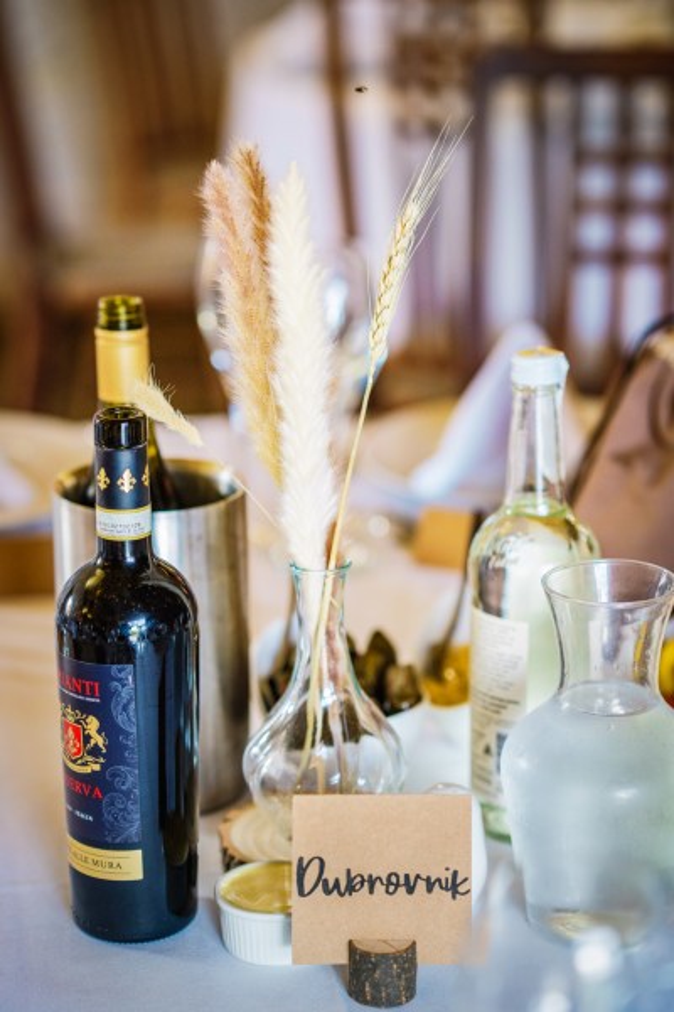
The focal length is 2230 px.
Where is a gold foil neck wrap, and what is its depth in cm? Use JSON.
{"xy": [120, 363], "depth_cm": 141.9}
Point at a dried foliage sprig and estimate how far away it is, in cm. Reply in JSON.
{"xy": [393, 292], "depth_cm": 127.5}
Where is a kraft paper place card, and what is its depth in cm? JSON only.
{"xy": [381, 874], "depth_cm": 130.7}
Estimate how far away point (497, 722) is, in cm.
143.1
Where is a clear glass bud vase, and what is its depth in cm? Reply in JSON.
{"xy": [320, 714], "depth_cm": 135.8}
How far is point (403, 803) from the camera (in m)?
1.302
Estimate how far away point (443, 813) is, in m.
1.306
